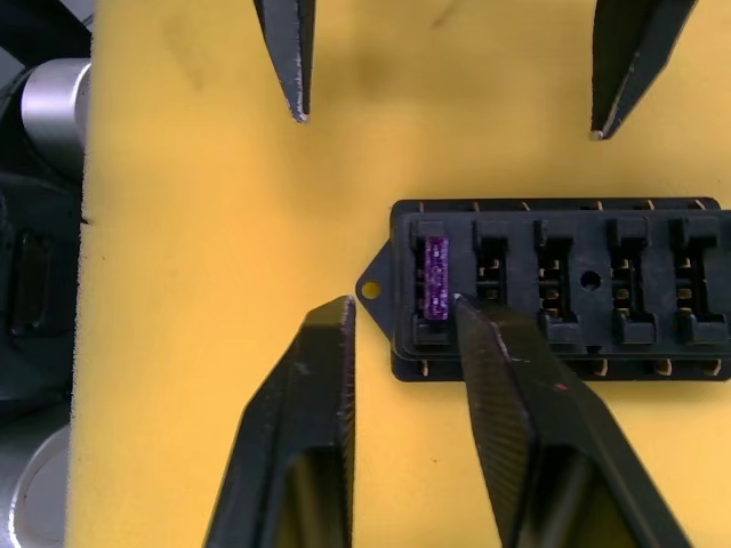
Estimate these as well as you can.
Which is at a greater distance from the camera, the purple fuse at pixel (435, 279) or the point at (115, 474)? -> the point at (115, 474)
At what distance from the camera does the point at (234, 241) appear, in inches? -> about 6 in
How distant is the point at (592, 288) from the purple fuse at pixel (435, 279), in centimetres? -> about 4 cm
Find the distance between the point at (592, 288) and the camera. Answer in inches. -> about 5 in
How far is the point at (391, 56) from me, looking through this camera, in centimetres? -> about 15 cm
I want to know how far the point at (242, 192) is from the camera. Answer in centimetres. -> about 14 cm
